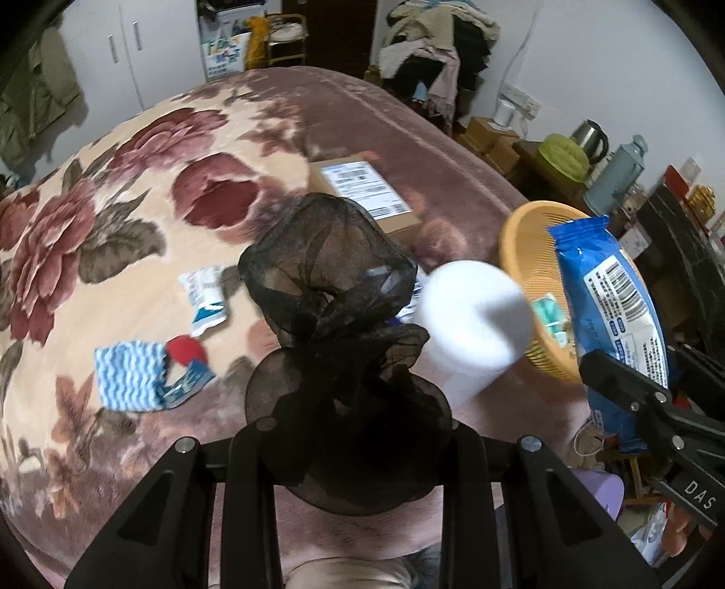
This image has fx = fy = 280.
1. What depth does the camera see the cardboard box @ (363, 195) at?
That's 13.6 in.
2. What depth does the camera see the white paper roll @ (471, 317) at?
That's 7.5 in.
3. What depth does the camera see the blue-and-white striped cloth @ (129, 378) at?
That's 9.7 in.
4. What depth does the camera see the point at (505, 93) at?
That's 43.5 in.
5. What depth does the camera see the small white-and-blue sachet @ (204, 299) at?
That's 11.9 in.
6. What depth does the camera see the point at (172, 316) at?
That's 12.3 in.
